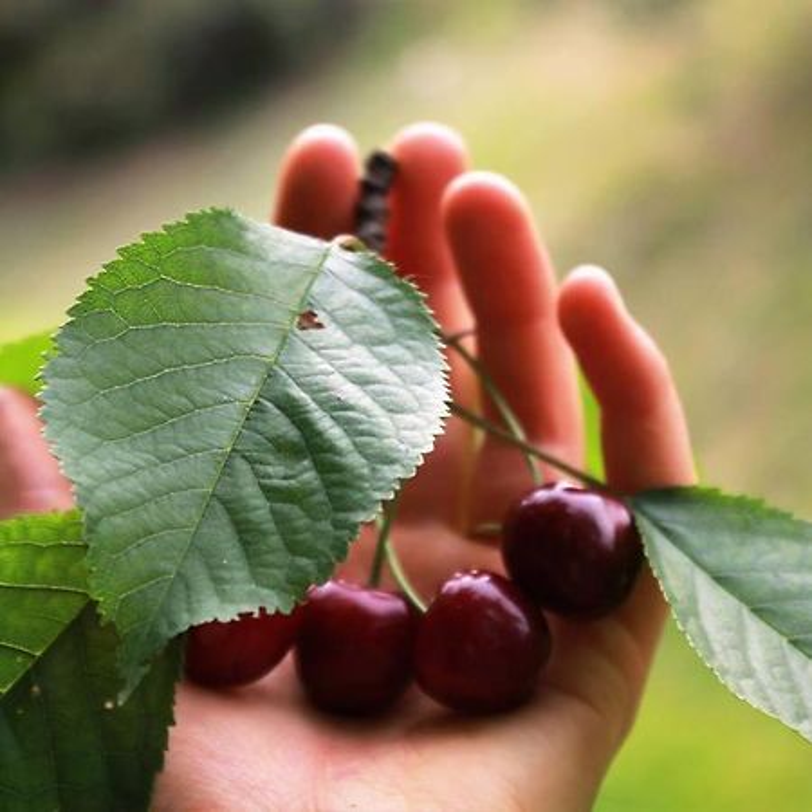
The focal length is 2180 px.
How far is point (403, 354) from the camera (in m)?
0.331
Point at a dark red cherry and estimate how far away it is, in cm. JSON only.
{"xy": [480, 645], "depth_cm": 34.5}
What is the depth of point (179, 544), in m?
0.300
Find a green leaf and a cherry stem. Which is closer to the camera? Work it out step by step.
Green leaf: at (235, 417), depth ~ 31.3 cm
Cherry stem: at (525, 446), depth ~ 37.4 cm
Comparison: 31.3 < 37.4
Closer to the camera: green leaf
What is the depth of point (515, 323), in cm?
41.5
